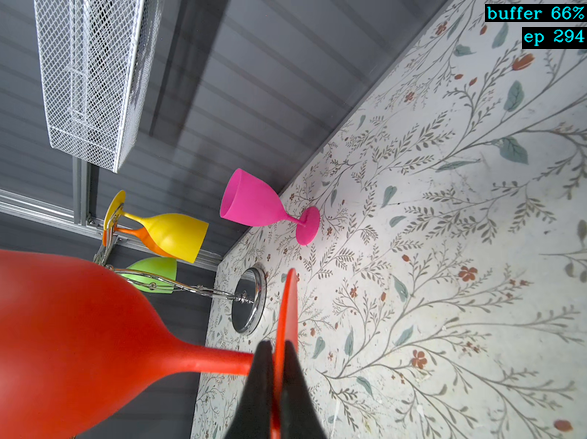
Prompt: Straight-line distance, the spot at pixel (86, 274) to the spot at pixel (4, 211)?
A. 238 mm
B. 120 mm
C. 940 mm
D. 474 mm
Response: C

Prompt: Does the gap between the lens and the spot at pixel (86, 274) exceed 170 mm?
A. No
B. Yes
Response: A

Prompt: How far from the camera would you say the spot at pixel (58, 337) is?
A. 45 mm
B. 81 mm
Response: B

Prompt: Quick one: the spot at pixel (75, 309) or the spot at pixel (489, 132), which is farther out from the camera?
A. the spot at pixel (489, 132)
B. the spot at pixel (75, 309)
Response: A

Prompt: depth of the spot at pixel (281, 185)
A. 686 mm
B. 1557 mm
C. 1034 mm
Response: A

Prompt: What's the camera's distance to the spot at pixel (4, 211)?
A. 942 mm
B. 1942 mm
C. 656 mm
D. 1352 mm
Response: C

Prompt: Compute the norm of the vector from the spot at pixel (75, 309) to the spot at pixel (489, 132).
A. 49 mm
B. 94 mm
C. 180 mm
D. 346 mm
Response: D

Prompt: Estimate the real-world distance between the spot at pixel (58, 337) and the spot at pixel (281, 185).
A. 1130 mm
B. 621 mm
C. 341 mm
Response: B

